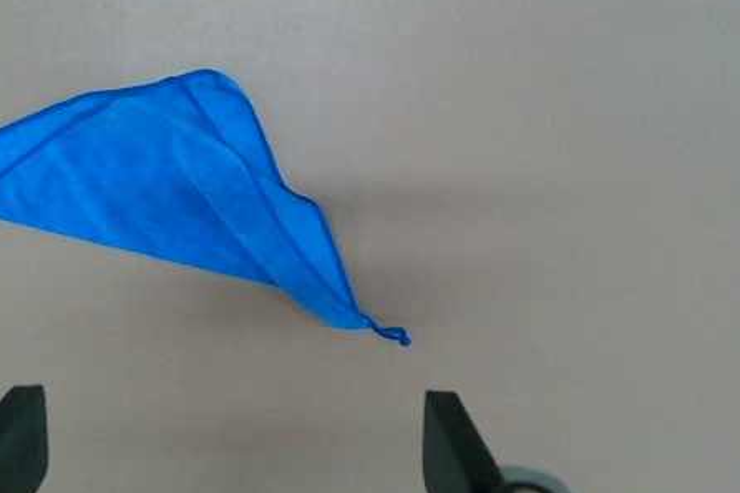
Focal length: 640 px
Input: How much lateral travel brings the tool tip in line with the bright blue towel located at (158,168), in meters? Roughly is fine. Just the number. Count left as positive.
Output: 0.09
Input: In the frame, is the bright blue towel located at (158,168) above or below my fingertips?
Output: above
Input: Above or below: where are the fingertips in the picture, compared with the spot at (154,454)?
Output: above
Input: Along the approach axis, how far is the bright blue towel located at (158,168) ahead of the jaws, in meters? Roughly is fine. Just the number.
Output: 0.38
